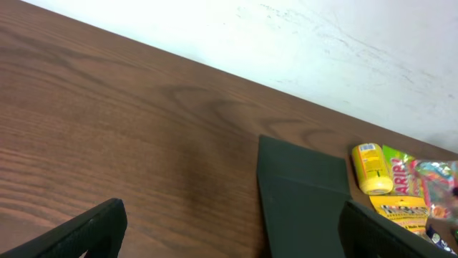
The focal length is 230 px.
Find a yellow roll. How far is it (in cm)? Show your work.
Position in the image: (373, 172)
Edge pixels: (365, 143), (378, 194)
Size in the image = √((378 − 365)² + (194 − 143)²) = 53 px
True size ≈ 10.1 cm
Depth = focal length × true size ÷ size in the image = 230 × 10.1 ÷ 53 = 43.8 cm
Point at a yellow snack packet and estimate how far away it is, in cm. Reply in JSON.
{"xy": [403, 208], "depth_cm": 44.8}
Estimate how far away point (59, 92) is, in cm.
36.4
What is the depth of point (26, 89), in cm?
34.8
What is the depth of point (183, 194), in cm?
35.0
